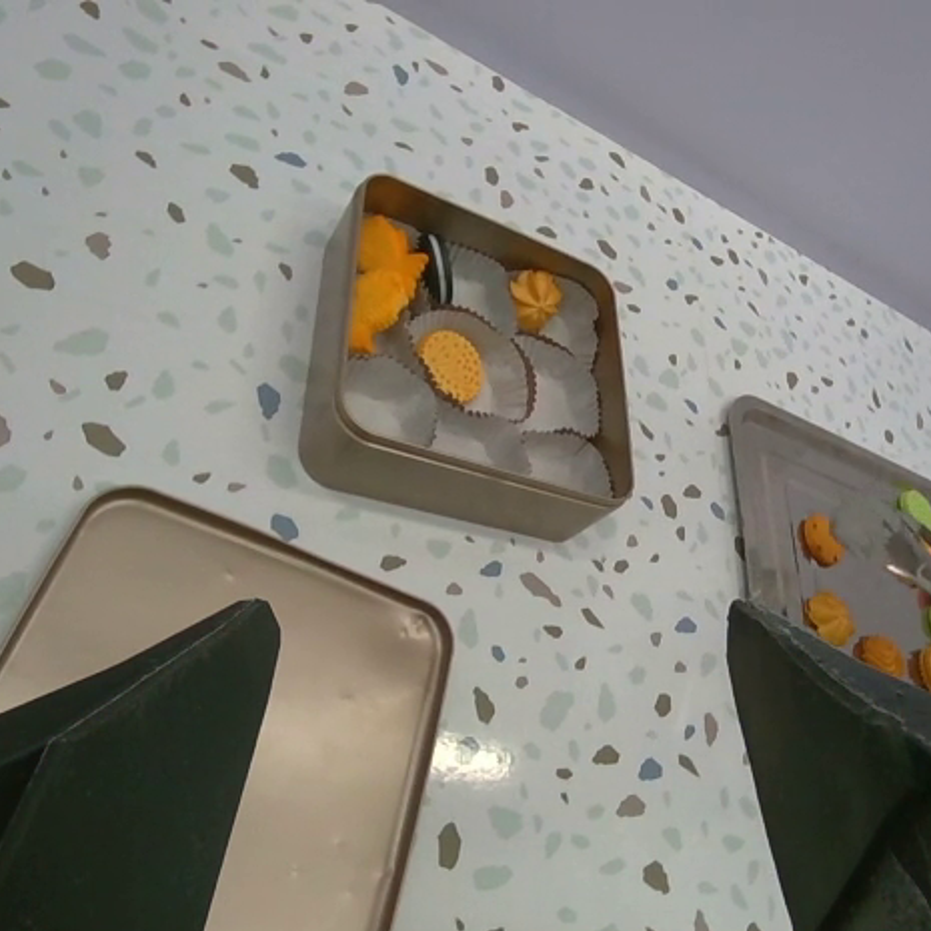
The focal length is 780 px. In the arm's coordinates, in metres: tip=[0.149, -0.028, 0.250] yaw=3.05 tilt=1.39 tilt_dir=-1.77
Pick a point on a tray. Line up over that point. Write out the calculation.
Tray: pixel (317, 851)
Spot straight below the gripper: (216, 785)
Offset right in the image ~ 0.046 m
Offset up in the image ~ -0.024 m
Image right, in the arm's axes = (cos(yaw), sin(yaw)) = (cos(3.05), sin(3.05)) = (-0.996, 0.091)
Image up, in the arm's axes = (-sin(yaw), cos(yaw)) = (-0.091, -0.996)
Move = offset right * image right + offset up * image up = 0.046 * (-0.996, 0.091) + (-0.024) * (-0.091, -0.996) = (-0.044, 0.028) m
Goal = tip + move = (0.149, -0.028) + (-0.044, 0.028) = (0.105, 0.000) m
Distance to move = sqrt((-0.044)**2 + 0.028**2) = 0.052 m
Lined up before moving (within 0.02 m)? 0.052 >= 0.02, so no
